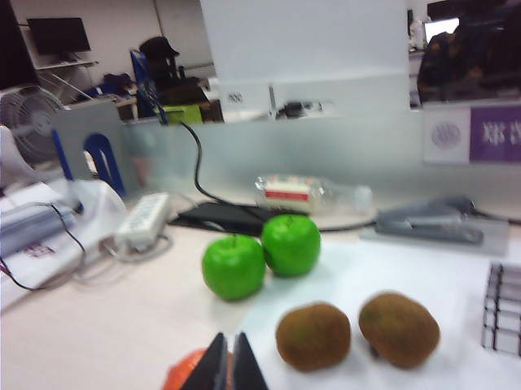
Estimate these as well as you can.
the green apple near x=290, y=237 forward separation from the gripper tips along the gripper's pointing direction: 12 inches.
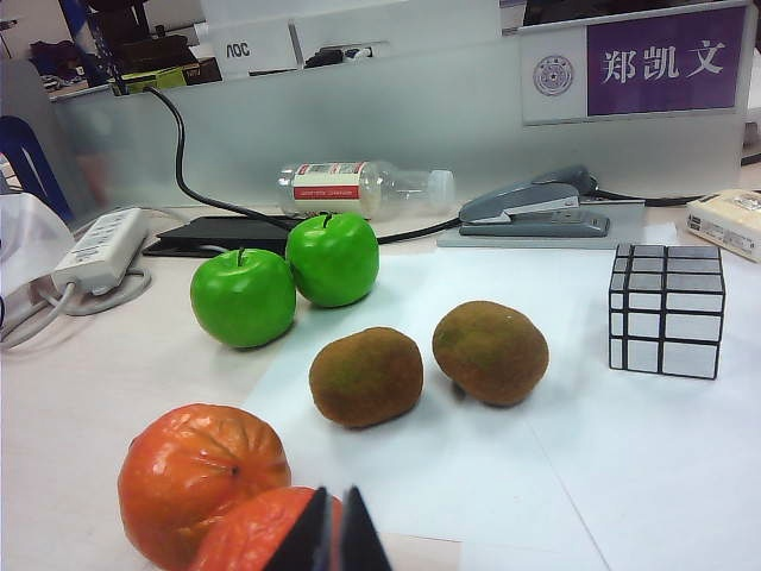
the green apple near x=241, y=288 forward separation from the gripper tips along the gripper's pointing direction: 11 inches.
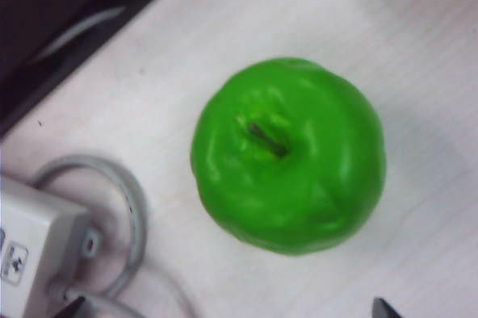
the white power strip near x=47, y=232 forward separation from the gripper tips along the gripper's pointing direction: 3 inches.
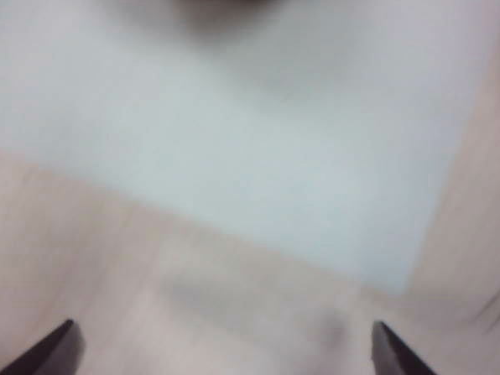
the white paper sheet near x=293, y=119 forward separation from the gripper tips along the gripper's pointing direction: 2 inches.
